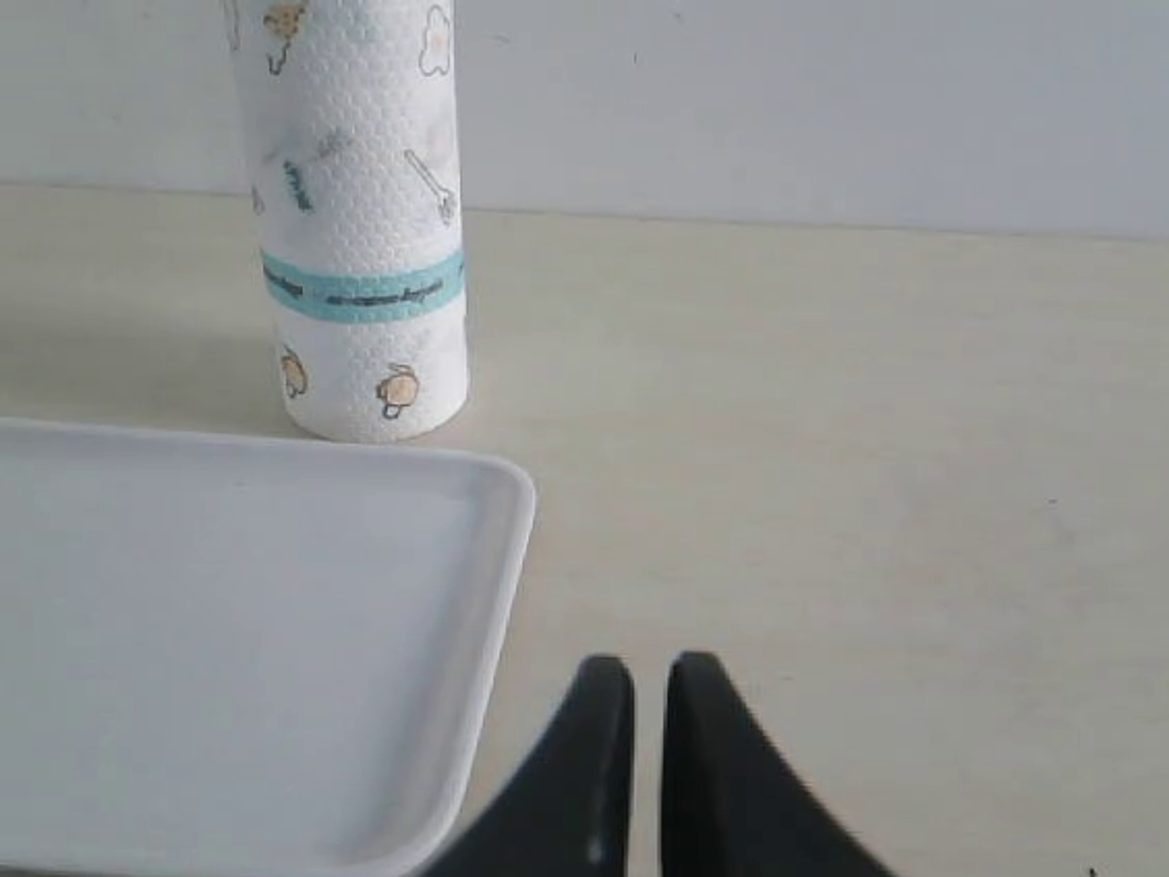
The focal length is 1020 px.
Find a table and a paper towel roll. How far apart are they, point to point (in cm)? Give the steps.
Table: at (933, 455), depth ≈ 46.0 cm
Paper towel roll: at (357, 227), depth ≈ 39.3 cm
Offset in the image plane ≈ 25.4 cm
Depth offset = 46.0 − 39.3 = 6.7 cm
Total distance = √(offset in the image plane² + depth offset²) = √(25.4² + 6.7²) = 26.3 cm
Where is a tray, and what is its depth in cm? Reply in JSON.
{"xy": [210, 645], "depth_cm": 34.7}
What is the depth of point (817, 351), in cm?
53.3
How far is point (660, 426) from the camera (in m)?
0.471
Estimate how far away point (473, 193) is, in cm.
66.3
